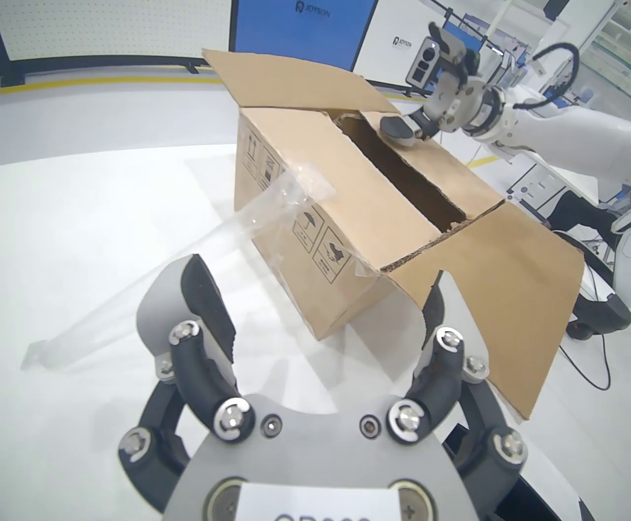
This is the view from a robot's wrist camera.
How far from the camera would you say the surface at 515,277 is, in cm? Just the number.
19.9
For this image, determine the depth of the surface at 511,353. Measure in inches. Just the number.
5.7
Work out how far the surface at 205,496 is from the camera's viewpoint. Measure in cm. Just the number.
4.5
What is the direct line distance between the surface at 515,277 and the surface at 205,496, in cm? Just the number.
24.9
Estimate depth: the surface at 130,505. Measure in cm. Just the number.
16.6
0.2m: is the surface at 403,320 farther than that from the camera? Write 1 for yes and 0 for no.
1
